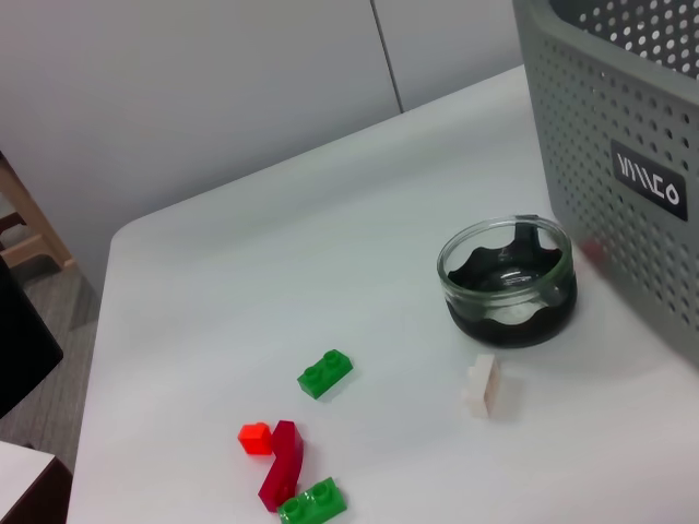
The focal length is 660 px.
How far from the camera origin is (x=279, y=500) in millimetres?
334

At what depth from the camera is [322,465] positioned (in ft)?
1.16

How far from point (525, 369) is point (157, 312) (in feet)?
0.98

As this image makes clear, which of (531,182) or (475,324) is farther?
(531,182)

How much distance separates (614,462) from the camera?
303 mm

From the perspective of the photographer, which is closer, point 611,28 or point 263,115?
point 611,28

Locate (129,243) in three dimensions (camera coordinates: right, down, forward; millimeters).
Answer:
(-218, -21, 639)

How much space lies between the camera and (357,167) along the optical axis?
61.8cm

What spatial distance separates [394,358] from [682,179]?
0.20 metres

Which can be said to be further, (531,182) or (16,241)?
(16,241)

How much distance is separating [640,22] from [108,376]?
0.43 meters

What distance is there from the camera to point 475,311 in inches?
14.11

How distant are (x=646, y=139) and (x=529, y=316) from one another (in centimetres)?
11.3

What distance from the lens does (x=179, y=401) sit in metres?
0.43

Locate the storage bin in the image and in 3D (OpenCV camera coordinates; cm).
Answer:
[623, 131], at (11.8, -5.9, 29.4)

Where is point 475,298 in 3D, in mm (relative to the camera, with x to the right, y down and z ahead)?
(64, 18, 354)

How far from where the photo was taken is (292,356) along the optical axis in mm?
433

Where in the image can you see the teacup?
(508, 282)

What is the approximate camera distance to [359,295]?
0.46 meters
